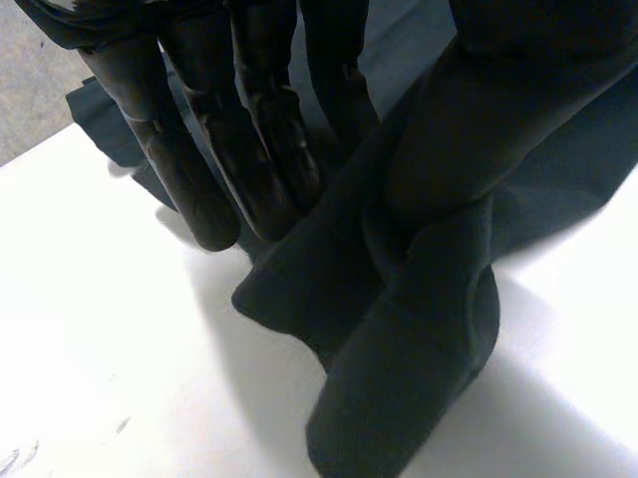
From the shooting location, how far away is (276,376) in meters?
0.26

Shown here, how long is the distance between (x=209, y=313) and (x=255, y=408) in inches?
3.28

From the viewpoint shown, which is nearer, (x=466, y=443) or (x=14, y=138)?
(x=466, y=443)

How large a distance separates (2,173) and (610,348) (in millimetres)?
652

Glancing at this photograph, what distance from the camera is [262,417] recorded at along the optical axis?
24.7cm

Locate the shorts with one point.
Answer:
[399,349]

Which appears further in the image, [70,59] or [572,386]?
[70,59]

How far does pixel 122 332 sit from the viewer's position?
0.30m

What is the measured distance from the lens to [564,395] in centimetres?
21.0

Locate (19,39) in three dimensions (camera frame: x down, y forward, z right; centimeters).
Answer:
(-27.1, 51.7, -40.0)

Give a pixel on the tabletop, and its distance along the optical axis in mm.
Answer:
(121, 349), 296 mm

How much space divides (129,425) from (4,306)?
0.607 feet

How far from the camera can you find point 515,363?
22.3 centimetres

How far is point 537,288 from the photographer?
0.25 metres

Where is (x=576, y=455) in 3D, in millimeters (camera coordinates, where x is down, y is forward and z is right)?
(107, 194, 128)

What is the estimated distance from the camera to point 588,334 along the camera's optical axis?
8.85 inches

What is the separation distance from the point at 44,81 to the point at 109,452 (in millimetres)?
533

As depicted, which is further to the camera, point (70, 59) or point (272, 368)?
point (70, 59)

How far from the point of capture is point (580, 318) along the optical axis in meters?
0.23
